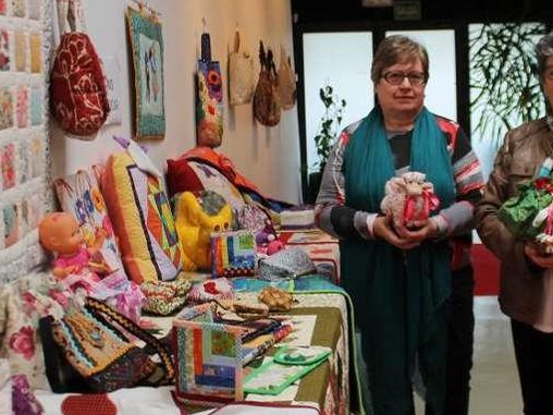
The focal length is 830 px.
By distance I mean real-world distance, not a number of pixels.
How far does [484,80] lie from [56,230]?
6.46 m

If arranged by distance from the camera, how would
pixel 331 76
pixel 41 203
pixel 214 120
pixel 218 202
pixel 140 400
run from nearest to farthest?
pixel 140 400 → pixel 41 203 → pixel 218 202 → pixel 214 120 → pixel 331 76

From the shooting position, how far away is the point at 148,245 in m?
2.50

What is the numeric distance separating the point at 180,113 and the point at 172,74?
203 mm

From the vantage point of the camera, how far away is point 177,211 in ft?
9.78

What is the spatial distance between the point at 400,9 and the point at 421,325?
19.6 feet

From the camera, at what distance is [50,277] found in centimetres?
182

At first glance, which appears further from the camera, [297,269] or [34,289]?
[297,269]

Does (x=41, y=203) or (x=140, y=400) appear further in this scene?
(x=41, y=203)

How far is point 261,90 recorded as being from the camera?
5470 mm

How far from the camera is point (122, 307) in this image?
6.57ft

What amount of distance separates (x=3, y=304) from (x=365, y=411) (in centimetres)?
128

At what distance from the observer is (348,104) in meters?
8.30

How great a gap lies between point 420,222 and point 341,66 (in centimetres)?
609

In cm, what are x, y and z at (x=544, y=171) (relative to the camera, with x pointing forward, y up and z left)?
(215, 10, -71)

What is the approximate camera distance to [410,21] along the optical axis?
799 cm

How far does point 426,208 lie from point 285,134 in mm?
4752

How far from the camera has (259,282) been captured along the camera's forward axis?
263cm

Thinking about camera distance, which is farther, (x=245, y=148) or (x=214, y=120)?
(x=245, y=148)

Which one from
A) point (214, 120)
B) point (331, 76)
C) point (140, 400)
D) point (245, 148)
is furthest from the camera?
point (331, 76)

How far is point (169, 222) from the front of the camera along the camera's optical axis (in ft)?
8.99

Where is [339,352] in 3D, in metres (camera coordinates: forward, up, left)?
(2.06, -0.36, -0.16)

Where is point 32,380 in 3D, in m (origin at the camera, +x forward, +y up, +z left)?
(1.63, -0.33, 0.47)
